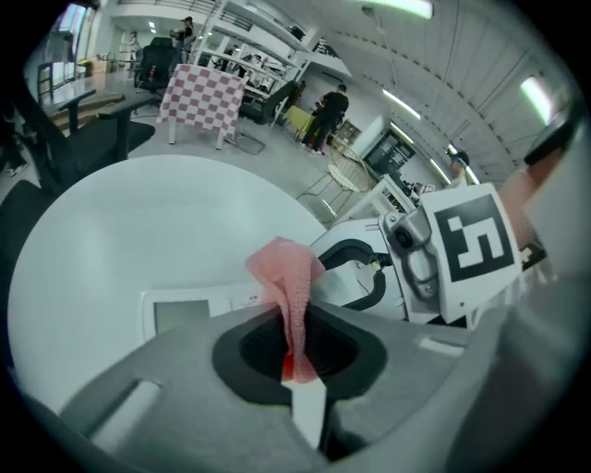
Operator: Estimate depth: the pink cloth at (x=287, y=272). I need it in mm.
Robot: about 96 millimetres
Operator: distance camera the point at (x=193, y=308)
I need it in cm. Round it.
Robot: about 9 centimetres
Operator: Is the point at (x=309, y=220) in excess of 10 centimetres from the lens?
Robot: yes
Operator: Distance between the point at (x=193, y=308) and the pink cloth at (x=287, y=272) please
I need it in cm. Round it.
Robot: about 8 centimetres
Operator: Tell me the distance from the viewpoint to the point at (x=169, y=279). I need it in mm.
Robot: about 100 millimetres
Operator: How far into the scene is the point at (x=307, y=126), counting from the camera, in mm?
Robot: about 2658 millimetres
